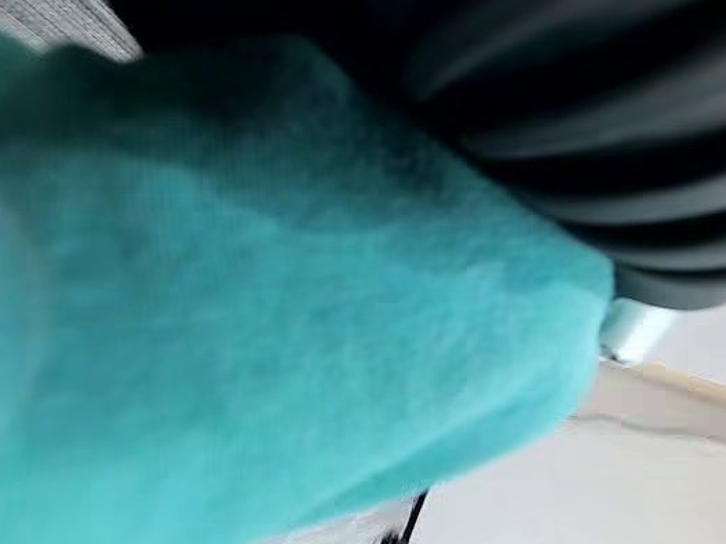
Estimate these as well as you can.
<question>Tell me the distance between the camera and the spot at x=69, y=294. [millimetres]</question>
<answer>About 62 mm</answer>
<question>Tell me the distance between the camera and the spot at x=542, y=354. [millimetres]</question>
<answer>About 80 mm</answer>
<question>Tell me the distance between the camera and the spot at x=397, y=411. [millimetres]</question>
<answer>About 76 mm</answer>
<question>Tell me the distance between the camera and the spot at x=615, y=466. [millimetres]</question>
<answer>About 1399 mm</answer>
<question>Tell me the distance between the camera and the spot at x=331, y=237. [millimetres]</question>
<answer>About 69 mm</answer>
